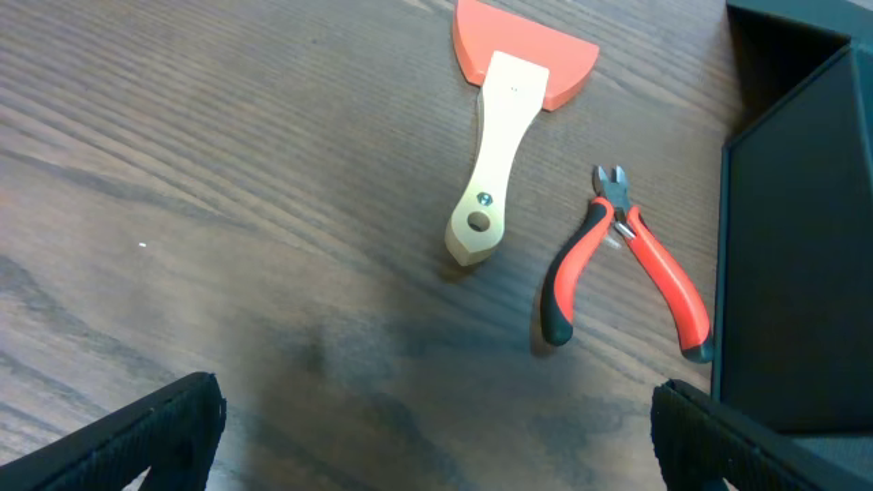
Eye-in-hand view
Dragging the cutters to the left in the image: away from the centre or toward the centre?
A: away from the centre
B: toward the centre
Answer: B
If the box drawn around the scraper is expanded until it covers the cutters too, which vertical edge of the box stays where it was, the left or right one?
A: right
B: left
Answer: B
